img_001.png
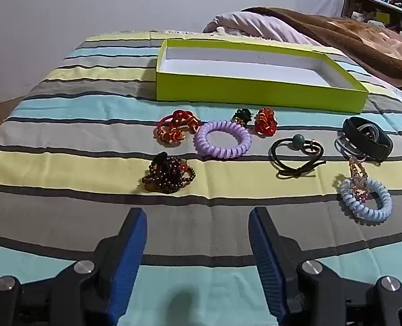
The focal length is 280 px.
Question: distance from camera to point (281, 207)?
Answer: 201 millimetres

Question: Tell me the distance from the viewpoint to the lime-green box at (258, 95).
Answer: 310 millimetres

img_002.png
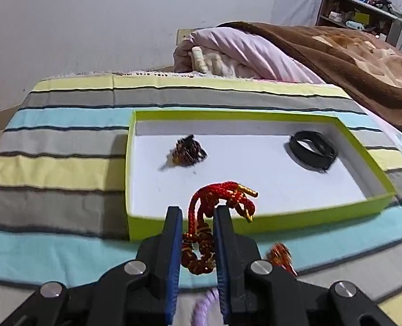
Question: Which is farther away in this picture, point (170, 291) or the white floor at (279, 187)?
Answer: the white floor at (279, 187)

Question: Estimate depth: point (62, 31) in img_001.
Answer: 1097 millimetres

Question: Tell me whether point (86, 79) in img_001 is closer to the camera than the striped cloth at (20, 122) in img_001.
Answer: no

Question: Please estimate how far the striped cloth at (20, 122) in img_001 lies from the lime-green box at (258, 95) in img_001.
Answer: 274 millimetres

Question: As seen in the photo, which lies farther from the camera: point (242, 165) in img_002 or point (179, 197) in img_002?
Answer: point (242, 165) in img_002

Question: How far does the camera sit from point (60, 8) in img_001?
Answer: 1025 millimetres

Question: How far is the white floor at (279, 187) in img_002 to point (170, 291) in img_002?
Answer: 227 millimetres

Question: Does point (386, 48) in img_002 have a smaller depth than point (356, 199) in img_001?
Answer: no

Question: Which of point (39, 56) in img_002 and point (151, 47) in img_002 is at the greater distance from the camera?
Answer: point (151, 47) in img_002

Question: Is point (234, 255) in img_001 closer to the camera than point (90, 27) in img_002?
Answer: yes

